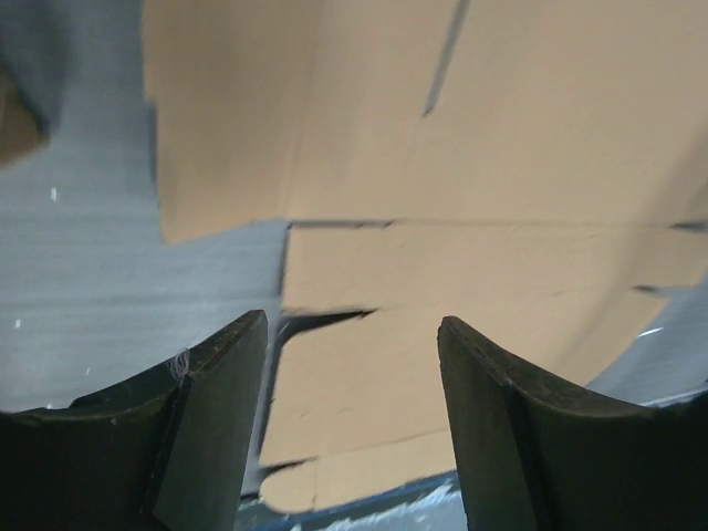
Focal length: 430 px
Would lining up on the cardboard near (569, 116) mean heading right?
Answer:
Yep
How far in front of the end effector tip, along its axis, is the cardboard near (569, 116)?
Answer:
The cardboard near (569, 116) is 13.6cm ahead.
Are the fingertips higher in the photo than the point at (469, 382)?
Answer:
Yep.
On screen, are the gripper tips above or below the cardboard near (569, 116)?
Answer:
In the photo, the gripper tips are below the cardboard near (569, 116).
